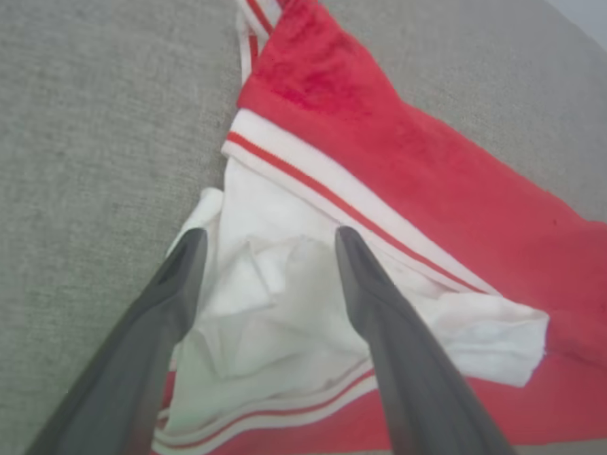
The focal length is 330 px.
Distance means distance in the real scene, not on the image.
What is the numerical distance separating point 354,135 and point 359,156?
0.011 meters

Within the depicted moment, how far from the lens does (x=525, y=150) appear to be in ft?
0.776

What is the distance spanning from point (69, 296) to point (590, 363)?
0.955ft

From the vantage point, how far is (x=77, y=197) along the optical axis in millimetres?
112

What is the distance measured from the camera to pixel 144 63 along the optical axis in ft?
0.429

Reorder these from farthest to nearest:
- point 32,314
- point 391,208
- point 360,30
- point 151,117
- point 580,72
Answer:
point 580,72 > point 360,30 > point 391,208 > point 151,117 > point 32,314

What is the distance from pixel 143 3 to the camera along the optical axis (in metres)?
0.136

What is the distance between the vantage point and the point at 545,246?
0.221m

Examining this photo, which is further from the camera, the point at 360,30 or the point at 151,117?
the point at 360,30

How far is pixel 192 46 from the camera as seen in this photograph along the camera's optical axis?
14.2cm

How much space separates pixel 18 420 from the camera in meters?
0.098

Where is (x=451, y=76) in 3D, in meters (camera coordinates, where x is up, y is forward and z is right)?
(0.100, 0.221, 0.097)

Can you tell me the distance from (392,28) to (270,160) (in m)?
0.139

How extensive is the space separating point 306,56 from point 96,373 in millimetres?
144

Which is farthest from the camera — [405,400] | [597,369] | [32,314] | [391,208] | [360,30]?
[597,369]

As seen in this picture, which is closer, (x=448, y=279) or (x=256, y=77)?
(x=256, y=77)

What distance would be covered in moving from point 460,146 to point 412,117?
0.128 ft

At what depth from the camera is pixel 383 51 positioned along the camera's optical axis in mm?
198

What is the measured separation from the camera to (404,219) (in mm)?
169

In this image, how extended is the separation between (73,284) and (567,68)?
41.9 centimetres

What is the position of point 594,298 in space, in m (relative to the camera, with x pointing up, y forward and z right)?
(-0.049, 0.234, 0.199)

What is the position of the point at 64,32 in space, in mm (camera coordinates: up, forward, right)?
(76, 119, -93)

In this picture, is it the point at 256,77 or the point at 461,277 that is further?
the point at 461,277
